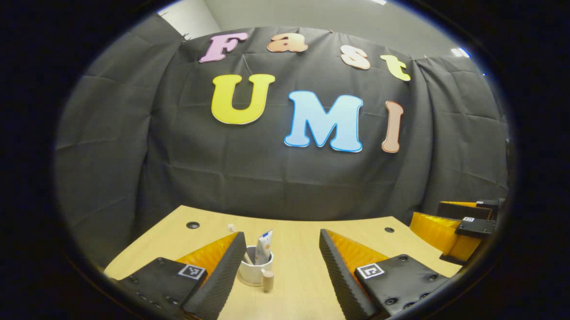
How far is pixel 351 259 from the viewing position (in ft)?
0.275

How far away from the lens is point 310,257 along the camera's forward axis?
43.0 centimetres

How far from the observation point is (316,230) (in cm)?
64.0

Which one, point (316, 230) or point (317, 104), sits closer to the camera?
point (316, 230)

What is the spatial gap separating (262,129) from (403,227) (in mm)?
1024

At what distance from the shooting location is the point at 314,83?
0.767m

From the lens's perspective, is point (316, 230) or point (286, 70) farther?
point (286, 70)

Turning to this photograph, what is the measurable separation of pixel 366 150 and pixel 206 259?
34.93 inches

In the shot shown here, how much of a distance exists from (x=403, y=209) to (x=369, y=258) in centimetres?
117.4

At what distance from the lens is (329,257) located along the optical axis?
10.0cm

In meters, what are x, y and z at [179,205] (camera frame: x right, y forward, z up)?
(-0.685, 0.792, -0.323)

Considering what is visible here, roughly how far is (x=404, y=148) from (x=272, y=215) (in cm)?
97.5

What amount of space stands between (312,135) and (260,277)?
0.737 metres

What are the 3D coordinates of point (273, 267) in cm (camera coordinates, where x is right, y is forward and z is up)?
(-3.4, 36.5, -37.4)

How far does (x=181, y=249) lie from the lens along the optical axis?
343 millimetres

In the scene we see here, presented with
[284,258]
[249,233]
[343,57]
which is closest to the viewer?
[284,258]

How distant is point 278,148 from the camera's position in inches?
31.25

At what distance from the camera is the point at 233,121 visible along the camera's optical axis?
2.565 ft

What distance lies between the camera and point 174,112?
2.438ft

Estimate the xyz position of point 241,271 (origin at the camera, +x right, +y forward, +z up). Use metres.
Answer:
(-0.119, 0.305, -0.342)

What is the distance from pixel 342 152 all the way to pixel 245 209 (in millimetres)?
646

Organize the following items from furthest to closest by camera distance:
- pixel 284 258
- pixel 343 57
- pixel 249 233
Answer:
pixel 343 57 > pixel 249 233 > pixel 284 258

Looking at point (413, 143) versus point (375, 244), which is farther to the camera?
point (413, 143)
